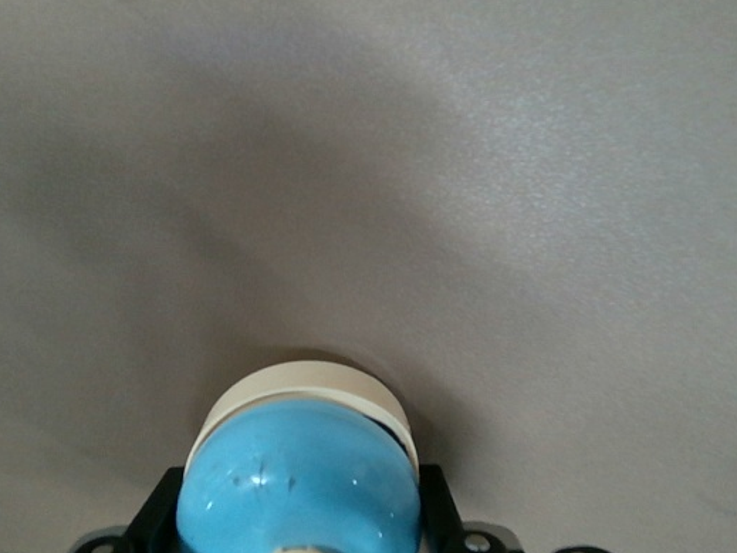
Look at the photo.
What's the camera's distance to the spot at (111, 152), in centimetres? About 13 centimetres
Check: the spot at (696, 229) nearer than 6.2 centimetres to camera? No
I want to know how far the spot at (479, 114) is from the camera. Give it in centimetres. About 13 centimetres
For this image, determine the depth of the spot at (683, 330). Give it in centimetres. About 14 centimetres
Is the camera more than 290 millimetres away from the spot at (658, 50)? No
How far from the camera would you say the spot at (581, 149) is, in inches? About 5 inches
